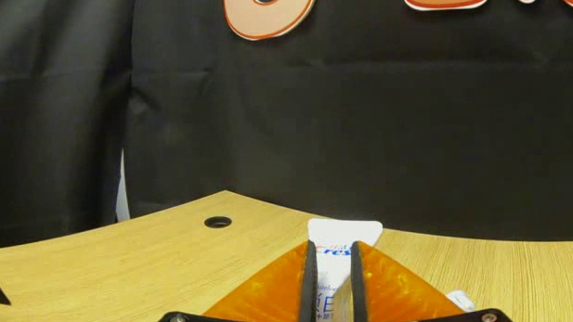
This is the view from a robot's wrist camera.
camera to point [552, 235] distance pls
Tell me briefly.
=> That's 0.29 m.
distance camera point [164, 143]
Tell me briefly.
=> It's 0.75 m away.
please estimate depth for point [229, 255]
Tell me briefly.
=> Somewhere near 0.44 m.
